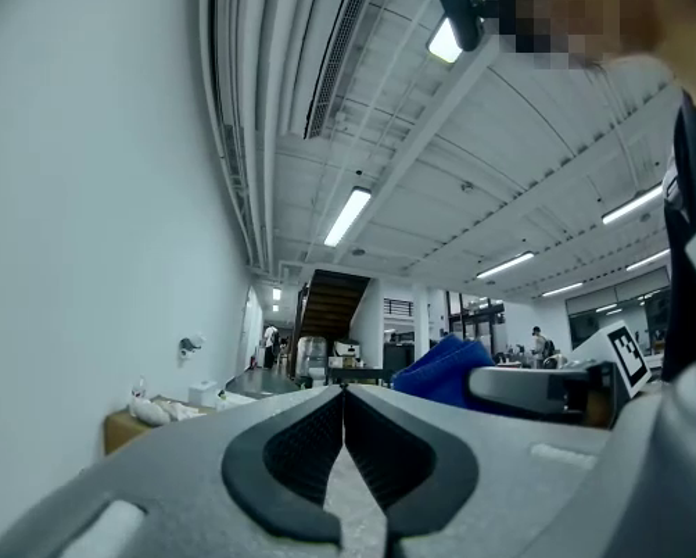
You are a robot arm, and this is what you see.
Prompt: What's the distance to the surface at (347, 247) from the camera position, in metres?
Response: 3.44

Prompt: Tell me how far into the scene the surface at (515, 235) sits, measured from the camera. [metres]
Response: 2.94

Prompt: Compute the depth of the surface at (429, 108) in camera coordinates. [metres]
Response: 1.35

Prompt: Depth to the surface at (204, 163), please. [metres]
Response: 1.38

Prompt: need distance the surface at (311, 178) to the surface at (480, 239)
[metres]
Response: 2.84

